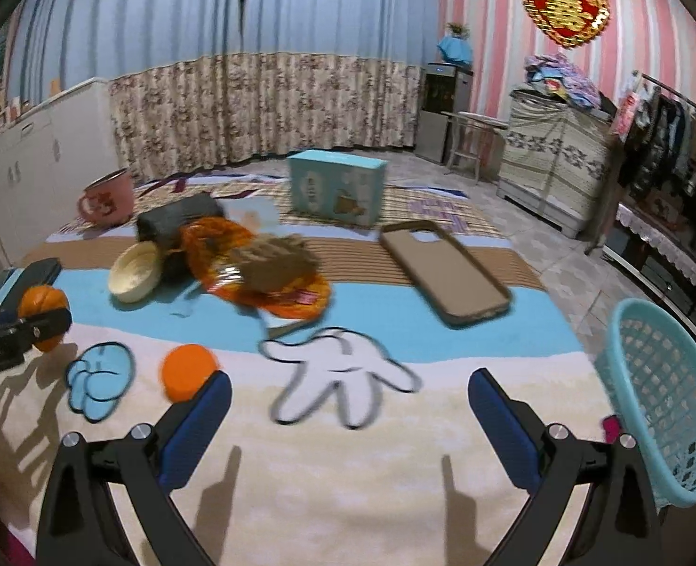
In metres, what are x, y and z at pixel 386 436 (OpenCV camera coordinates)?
(0.020, 0.080, 0.135)

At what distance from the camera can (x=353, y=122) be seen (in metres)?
2.417

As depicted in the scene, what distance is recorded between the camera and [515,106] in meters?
1.542

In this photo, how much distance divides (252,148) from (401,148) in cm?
157.4

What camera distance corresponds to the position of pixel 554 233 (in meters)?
1.552

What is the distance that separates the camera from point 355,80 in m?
2.152

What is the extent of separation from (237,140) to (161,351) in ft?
7.543

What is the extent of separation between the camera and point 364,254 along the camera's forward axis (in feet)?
0.909

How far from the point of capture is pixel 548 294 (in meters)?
0.244

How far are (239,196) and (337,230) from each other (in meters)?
0.169

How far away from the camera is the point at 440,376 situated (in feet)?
0.554

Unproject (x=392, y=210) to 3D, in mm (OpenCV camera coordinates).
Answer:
(57, -93, 363)

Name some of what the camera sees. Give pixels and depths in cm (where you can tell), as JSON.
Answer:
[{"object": "dark pouch", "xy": [180, 217], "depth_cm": 20.7}, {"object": "light blue basket", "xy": [662, 400]}, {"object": "teal box", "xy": [335, 191], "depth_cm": 31.3}, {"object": "brown phone case", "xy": [446, 271], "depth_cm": 25.4}]

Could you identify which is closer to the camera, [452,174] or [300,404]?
[300,404]

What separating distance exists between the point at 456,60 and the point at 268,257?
9.509 ft

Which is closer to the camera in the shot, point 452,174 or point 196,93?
point 196,93

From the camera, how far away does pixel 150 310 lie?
19.6 centimetres

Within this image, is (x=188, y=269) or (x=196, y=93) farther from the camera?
(x=196, y=93)
